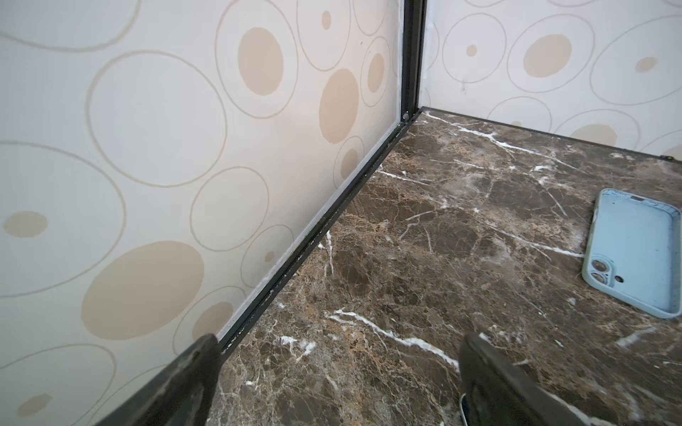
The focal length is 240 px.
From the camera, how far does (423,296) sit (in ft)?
0.951

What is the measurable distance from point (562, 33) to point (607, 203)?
23.7cm

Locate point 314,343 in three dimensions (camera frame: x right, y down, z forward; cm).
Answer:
(-2.8, 14.4, 28.0)

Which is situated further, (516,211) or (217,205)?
(516,211)

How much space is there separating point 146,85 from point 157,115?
2.1cm

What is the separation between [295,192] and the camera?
37.3cm

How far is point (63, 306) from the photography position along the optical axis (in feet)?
0.639

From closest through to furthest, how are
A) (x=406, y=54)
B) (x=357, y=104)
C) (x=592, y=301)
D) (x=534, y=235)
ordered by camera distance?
(x=592, y=301)
(x=534, y=235)
(x=357, y=104)
(x=406, y=54)

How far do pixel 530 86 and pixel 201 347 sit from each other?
55.8 cm

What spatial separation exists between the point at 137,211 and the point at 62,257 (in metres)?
0.056

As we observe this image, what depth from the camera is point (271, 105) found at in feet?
0.926

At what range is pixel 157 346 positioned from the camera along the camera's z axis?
0.278m

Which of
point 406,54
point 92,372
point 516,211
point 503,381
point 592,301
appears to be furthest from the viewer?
point 406,54

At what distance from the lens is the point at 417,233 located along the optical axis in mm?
341

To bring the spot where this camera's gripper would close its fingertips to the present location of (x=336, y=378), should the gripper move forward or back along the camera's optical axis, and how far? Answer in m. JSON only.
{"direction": "forward", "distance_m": 0.163}

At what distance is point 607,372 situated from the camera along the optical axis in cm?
22.2

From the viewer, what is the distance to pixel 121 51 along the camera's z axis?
0.169 meters

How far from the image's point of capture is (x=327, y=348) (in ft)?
0.903

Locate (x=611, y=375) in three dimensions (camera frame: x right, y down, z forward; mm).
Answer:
(254, 141, 221)

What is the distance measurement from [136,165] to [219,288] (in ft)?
0.591

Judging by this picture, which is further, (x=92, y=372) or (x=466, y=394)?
(x=92, y=372)

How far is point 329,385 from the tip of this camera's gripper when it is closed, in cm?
20.1

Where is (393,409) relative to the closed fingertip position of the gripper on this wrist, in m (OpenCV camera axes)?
(0.056, 0.129, 0.139)

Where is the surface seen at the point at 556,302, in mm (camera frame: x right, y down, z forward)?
(241, 93, 263)

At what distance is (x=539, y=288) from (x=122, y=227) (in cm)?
43.0

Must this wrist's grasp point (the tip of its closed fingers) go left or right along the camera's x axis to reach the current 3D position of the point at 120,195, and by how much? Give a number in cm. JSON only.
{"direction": "left", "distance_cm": 18.0}

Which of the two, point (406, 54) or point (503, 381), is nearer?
point (503, 381)
